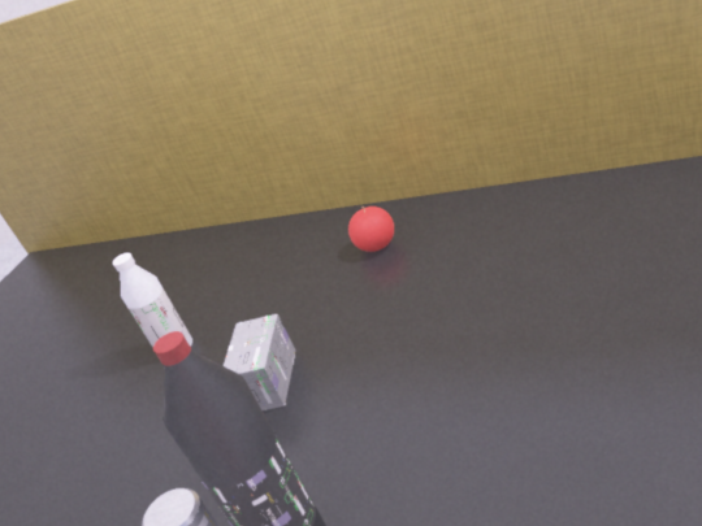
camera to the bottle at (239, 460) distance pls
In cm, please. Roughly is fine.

74 centimeters

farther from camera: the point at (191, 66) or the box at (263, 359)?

The point at (191, 66)

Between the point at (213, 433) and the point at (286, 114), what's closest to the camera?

The point at (213, 433)

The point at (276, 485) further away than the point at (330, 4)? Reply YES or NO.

NO

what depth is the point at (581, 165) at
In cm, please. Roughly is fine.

131 centimeters

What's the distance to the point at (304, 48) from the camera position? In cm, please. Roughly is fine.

133 centimeters

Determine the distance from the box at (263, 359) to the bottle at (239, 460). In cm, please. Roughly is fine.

32 centimeters

